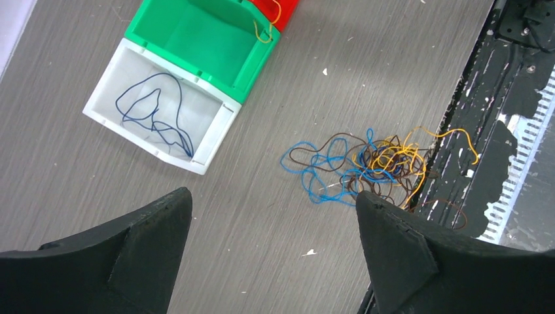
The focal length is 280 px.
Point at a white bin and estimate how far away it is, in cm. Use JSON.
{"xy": [209, 110], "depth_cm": 45.1}
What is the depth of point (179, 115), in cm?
45.5
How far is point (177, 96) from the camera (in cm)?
45.6
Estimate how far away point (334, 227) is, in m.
0.432
